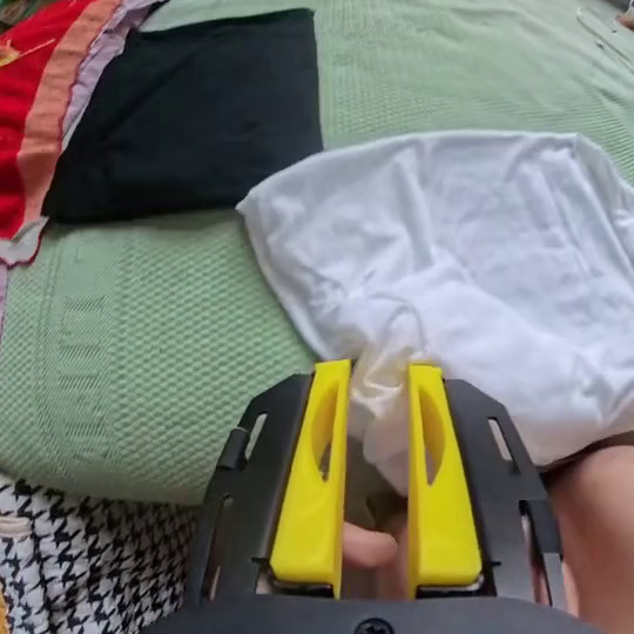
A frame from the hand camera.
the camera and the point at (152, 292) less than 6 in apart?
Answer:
No.
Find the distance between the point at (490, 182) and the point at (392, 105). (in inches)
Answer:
4.5
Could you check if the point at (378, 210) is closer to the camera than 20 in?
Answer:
Yes.
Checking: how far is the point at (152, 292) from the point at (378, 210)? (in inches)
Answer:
7.1
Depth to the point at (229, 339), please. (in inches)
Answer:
9.1
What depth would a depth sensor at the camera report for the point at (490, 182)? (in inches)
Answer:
10.4
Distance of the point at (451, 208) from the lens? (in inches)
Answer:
10.2
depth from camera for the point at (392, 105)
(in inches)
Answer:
10.9
